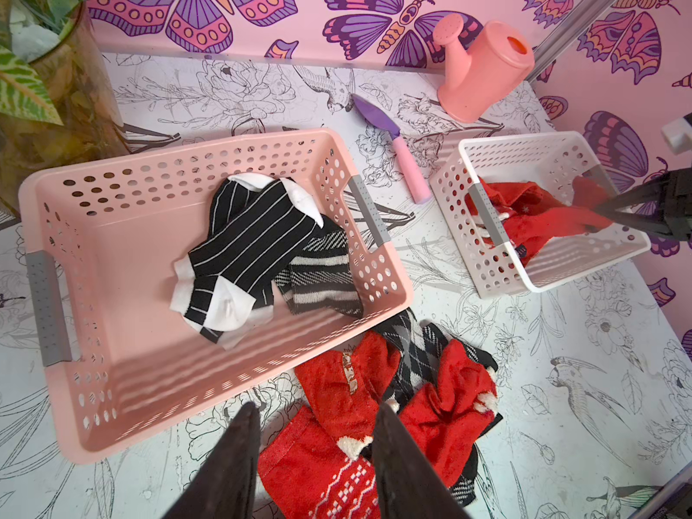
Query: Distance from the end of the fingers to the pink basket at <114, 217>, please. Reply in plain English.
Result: The distance from the fingertips to the pink basket at <114, 217> is 31.6 centimeters.
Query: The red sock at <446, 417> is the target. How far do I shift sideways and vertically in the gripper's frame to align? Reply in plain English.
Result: The in-plane displacement from the gripper axis to the red sock at <446, 417> amounts to 13.2 centimeters right and 18.7 centimeters down.
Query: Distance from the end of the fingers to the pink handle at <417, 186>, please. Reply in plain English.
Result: The distance from the fingertips to the pink handle at <417, 186> is 39.8 centimeters.
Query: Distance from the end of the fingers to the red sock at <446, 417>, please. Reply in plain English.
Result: The distance from the fingertips to the red sock at <446, 417> is 26.5 centimeters.
